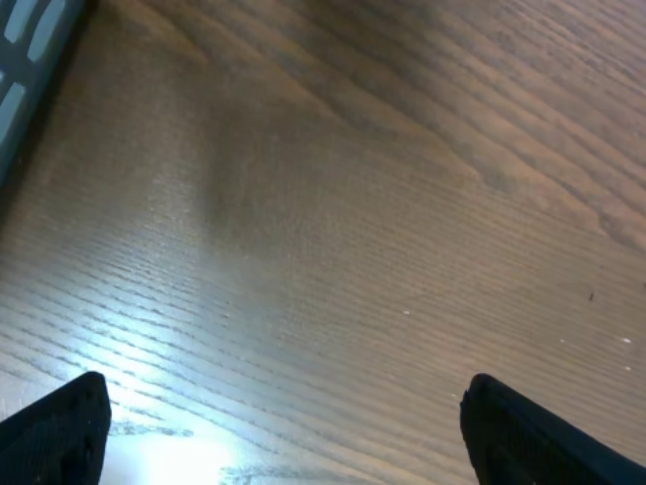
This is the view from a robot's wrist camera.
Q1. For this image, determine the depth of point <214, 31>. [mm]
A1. 215

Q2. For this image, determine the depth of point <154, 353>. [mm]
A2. 220

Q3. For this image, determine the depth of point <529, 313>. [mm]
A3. 269

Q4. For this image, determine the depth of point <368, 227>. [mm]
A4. 241

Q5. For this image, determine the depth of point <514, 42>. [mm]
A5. 253

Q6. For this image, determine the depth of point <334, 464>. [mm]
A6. 248

